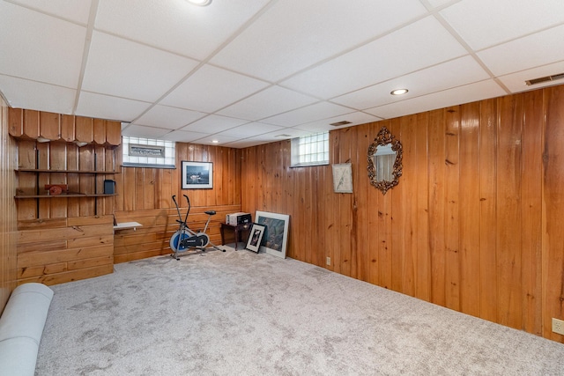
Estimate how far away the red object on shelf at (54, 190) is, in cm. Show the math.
Edge pixels: (44, 189), (68, 189)
Physical size ≈ 32.5 cm
Apparent size = 68 - 44 = 24 px
Focal length ≈ 270 px
Distance from the camera = focal length * physical size / apparent size = 270 * 32.5 / 24 = 365.6 cm
